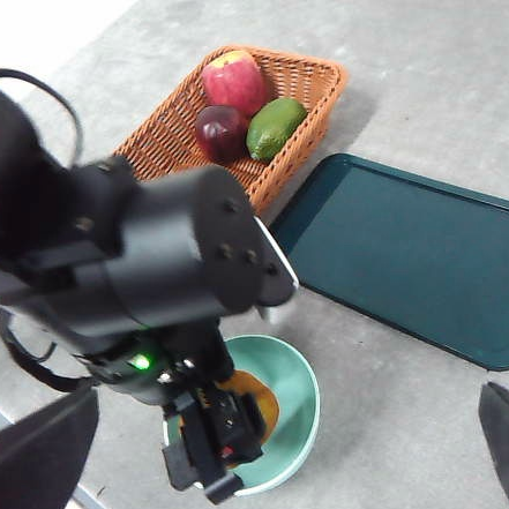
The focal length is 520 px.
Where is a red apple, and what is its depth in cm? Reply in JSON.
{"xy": [234, 77], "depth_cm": 57.8}
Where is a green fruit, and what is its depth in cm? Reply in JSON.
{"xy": [275, 126], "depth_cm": 54.1}
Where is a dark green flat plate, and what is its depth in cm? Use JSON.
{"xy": [428, 260], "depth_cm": 47.5}
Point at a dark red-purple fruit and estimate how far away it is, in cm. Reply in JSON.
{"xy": [221, 131], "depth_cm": 55.4}
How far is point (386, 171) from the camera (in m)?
0.54
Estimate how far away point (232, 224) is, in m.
0.22
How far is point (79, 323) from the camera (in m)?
0.22
